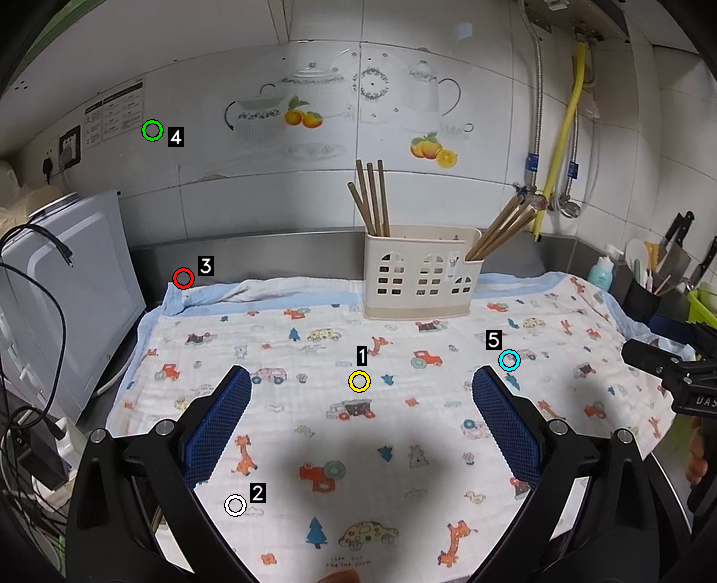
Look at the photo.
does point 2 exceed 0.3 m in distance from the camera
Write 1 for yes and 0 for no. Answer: 0
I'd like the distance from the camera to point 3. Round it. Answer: 0.46 m
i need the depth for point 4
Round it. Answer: 0.33 m
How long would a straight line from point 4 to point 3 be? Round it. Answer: 0.30 m
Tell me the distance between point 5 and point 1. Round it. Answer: 0.23 m
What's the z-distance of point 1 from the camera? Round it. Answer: 0.34 m
